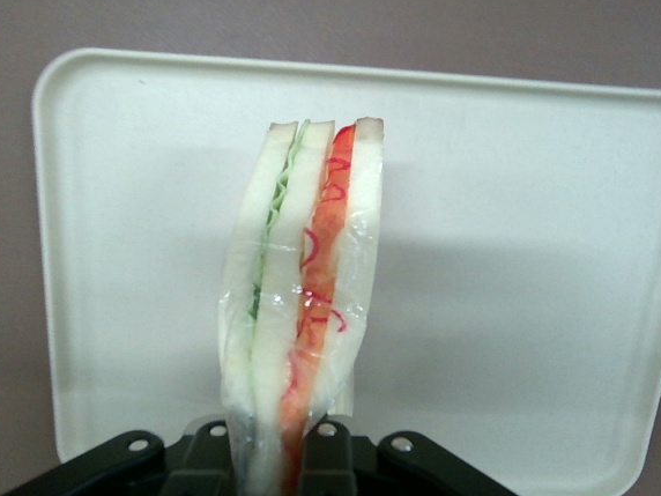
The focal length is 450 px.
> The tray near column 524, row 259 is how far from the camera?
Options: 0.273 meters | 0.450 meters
0.273 meters
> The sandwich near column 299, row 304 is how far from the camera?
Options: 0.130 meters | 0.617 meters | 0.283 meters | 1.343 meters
0.130 meters
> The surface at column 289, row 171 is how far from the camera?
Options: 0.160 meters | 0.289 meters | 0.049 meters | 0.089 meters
0.160 meters
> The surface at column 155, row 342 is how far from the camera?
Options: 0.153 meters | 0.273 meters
0.273 meters
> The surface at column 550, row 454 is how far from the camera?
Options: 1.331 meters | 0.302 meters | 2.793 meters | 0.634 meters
0.302 meters
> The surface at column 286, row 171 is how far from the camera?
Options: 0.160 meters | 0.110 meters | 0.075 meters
0.160 meters
